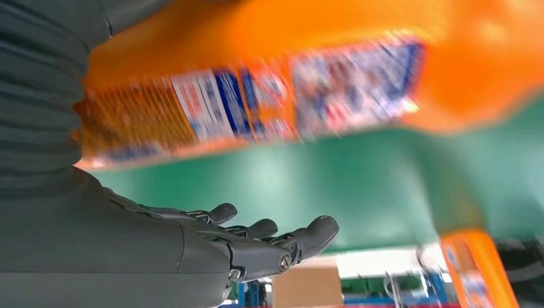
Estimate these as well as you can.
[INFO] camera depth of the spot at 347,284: 188.0 cm.
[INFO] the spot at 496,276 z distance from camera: 45.1 cm.
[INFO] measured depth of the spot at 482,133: 24.7 cm.
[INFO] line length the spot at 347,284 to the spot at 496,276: 158.7 cm.
